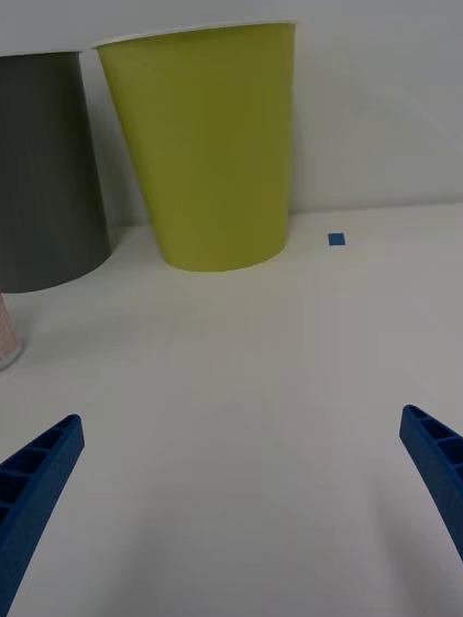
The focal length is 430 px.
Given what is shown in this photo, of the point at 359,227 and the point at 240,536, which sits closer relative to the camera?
the point at 240,536

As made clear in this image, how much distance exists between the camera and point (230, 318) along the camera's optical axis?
0.391 m

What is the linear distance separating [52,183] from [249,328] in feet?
0.832

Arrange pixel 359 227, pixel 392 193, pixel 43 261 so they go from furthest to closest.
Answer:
pixel 392 193 > pixel 359 227 > pixel 43 261

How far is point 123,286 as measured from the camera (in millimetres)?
471

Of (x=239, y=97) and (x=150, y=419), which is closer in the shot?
(x=150, y=419)

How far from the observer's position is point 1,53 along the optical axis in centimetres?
52.3

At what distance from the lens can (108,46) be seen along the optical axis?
14.84 inches

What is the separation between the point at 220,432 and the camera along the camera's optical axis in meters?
0.275

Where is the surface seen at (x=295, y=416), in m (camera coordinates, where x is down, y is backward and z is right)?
(0.070, -0.280, 0.041)

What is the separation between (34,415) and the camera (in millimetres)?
310

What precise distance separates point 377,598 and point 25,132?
1.453 feet

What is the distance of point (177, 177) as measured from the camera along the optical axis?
42.4 cm

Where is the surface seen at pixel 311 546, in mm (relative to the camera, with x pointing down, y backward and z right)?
(114, -207, 39)

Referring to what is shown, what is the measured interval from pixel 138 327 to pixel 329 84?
379mm

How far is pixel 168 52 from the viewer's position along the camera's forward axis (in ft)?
1.162

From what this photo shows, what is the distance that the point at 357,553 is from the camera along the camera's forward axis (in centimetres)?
20.1

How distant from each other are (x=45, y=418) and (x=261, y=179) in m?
0.292

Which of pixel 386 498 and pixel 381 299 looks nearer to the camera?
pixel 386 498

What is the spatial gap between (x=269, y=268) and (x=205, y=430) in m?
0.233

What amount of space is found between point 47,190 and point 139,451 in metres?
0.299

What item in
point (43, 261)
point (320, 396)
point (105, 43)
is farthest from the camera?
point (43, 261)

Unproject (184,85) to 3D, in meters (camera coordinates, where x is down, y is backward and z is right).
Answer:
(-0.194, -0.369, -0.041)
